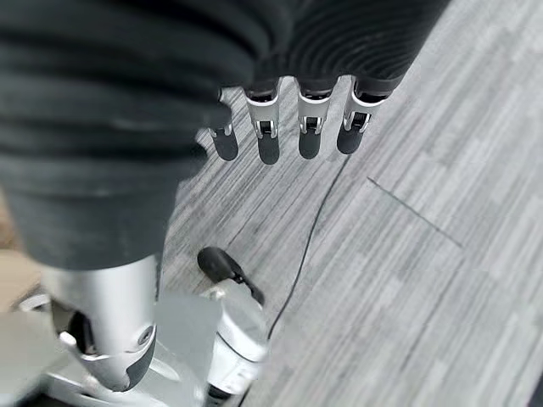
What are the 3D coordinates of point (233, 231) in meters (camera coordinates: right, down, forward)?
(-0.059, 0.035, 0.642)

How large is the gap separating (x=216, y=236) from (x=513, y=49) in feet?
3.277

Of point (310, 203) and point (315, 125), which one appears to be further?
point (310, 203)

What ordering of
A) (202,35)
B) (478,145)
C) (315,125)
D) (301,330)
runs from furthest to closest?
(478,145)
(301,330)
(315,125)
(202,35)

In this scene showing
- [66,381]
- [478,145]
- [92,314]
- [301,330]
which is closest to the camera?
[92,314]

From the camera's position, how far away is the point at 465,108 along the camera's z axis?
719mm

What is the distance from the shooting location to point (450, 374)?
2.075ft

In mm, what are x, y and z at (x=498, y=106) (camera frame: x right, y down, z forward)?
(657, -301, 726)

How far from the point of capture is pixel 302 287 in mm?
637

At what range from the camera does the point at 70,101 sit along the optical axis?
0.044 metres

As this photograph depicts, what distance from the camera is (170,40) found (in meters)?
0.044

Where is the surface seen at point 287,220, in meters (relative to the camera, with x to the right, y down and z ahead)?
(0.071, 0.011, 0.652)

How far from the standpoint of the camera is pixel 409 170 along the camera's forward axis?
0.687 meters

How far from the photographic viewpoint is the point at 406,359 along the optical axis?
2.069ft

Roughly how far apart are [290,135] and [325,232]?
260 millimetres

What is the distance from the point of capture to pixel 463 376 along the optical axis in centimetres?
63.4

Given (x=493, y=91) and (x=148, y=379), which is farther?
(x=493, y=91)

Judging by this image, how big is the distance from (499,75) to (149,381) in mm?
1065

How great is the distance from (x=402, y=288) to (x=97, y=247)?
2.368 feet

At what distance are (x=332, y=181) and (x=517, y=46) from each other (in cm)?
70.4

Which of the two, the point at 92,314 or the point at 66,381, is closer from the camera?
the point at 92,314

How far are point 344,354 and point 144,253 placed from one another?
26.43 inches

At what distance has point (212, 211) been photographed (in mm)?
644
